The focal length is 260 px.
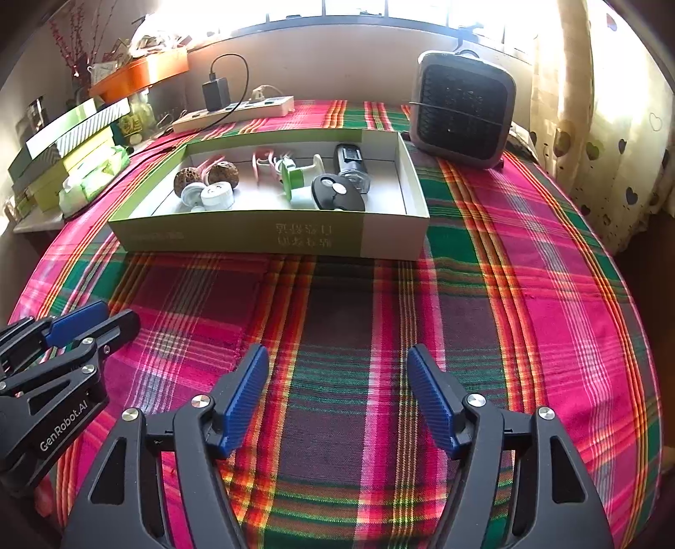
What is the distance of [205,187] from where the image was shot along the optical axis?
0.191 meters

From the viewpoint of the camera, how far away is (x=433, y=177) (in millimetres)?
234

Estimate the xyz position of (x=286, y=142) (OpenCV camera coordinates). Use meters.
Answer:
(-0.051, -0.145, 0.237)

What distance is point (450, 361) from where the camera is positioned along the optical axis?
0.120 m

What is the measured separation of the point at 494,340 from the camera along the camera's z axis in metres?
0.126

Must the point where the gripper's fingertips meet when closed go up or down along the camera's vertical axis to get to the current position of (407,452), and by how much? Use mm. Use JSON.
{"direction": "down", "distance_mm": 38}

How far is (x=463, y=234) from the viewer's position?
0.180 meters

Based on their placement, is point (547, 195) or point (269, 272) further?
point (547, 195)

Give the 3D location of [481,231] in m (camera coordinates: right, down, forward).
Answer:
(0.116, -0.042, 0.182)

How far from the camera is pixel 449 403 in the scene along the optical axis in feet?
0.232

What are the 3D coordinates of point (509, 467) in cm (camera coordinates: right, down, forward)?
(8.4, 8.9, 8.0)

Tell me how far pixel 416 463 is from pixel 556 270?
0.607 feet

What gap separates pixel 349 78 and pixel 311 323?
592 mm

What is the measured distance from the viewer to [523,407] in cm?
9.9

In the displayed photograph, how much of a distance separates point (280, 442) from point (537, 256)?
22.4 centimetres

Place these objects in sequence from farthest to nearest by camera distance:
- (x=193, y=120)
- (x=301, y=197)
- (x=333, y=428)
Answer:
(x=193, y=120) > (x=301, y=197) > (x=333, y=428)

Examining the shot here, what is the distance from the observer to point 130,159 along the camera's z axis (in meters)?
0.345

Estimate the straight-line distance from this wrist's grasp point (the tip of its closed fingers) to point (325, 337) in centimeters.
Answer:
1.1

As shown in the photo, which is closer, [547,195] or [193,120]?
[547,195]

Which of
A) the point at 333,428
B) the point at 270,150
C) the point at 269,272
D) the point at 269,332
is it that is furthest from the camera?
the point at 270,150

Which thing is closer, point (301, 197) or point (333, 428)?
point (333, 428)

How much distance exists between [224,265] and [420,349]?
0.431 feet

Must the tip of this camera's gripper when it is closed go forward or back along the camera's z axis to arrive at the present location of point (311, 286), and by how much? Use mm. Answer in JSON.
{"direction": "forward", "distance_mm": 22}

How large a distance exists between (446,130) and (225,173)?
0.760 ft

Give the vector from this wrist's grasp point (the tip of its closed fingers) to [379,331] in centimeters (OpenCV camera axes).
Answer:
(2.2, -1.2, 0.3)

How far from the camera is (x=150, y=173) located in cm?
27.7

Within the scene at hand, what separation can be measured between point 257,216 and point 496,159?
26.4cm
